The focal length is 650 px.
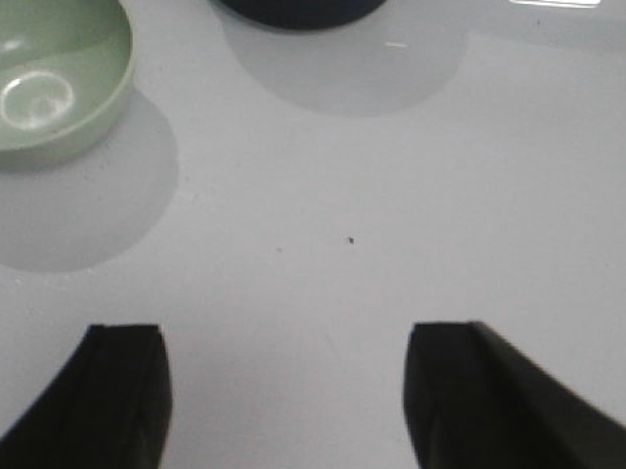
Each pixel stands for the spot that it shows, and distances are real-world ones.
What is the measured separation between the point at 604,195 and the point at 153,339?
37.9 cm

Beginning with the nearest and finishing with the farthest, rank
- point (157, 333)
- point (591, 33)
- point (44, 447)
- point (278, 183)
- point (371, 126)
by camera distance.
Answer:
point (44, 447) < point (157, 333) < point (278, 183) < point (371, 126) < point (591, 33)

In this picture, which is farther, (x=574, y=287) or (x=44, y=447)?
(x=574, y=287)

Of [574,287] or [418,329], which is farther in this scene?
[574,287]

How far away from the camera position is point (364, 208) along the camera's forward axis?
39.6cm

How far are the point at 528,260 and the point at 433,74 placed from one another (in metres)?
0.143

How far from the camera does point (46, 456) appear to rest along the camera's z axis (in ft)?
0.264

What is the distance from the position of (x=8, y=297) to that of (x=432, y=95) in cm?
29.2

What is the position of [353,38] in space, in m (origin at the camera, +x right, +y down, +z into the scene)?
(0.028, -0.138, 0.452)

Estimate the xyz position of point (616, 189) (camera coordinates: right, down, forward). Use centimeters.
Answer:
(19.0, -2.9, 42.2)

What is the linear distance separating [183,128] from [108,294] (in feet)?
0.387

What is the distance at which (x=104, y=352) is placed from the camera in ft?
0.330

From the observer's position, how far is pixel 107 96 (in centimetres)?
40.8

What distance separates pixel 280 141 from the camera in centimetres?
41.0

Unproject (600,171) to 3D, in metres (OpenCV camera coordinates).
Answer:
(0.183, -0.041, 0.427)

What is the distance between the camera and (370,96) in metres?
0.433

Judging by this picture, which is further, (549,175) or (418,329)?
(549,175)

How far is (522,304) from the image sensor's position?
38.1 cm

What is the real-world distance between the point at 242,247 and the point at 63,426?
0.954 feet

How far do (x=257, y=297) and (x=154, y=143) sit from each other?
0.120 metres

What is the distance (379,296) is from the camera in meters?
0.373

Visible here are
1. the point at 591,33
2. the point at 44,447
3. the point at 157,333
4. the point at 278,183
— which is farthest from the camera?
the point at 591,33

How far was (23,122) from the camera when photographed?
0.395m
